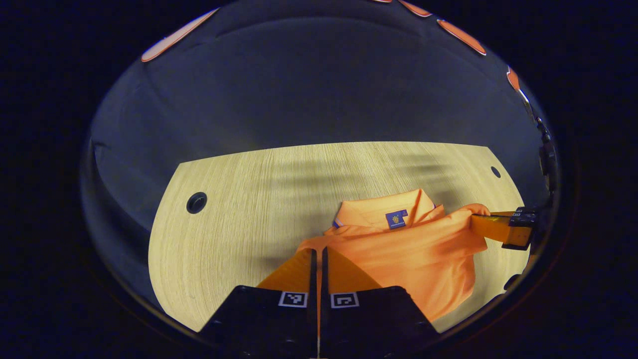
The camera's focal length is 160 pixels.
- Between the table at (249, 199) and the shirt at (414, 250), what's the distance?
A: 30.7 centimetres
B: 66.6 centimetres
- A: 30.7 centimetres
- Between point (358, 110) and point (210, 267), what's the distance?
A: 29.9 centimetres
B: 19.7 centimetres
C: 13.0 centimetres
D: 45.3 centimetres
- D: 45.3 centimetres
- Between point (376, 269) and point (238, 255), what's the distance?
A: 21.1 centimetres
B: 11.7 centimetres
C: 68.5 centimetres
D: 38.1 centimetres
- A: 21.1 centimetres
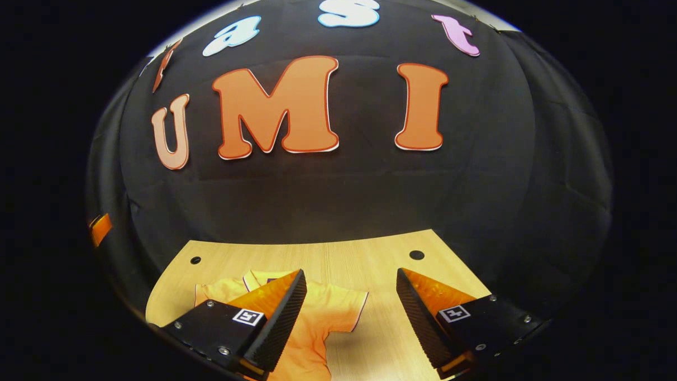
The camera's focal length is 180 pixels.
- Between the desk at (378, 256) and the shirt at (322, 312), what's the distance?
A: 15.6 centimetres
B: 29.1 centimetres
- B: 29.1 centimetres
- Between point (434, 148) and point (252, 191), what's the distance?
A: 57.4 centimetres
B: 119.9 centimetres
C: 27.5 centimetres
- A: 57.4 centimetres
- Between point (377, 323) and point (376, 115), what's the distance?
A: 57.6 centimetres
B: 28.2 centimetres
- A: 57.6 centimetres
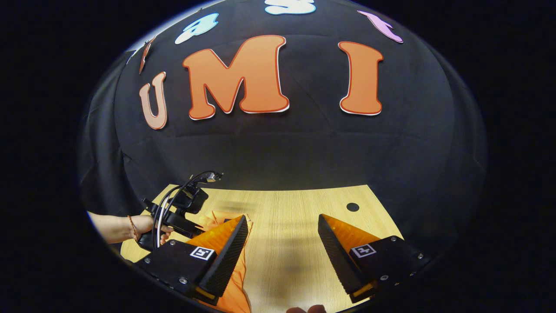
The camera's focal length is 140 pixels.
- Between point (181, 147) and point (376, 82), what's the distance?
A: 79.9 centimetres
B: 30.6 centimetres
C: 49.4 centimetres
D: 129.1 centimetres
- A: 79.9 centimetres
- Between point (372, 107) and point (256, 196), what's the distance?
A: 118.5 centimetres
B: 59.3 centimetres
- B: 59.3 centimetres
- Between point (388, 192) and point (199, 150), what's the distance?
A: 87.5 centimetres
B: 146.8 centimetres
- A: 87.5 centimetres
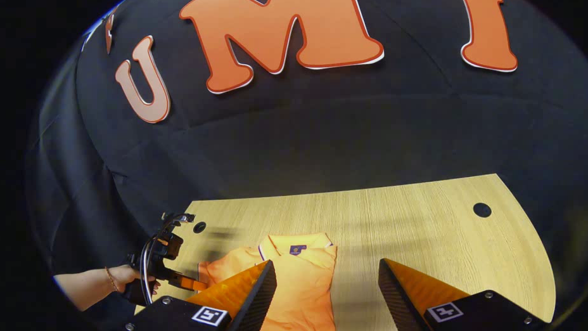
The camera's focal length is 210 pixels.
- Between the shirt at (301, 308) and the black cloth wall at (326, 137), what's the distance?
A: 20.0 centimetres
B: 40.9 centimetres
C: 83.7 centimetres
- B: 40.9 centimetres
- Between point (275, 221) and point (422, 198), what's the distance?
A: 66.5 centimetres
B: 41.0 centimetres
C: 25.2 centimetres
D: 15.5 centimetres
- B: 41.0 centimetres
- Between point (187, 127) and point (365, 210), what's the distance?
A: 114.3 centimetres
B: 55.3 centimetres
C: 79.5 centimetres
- B: 55.3 centimetres
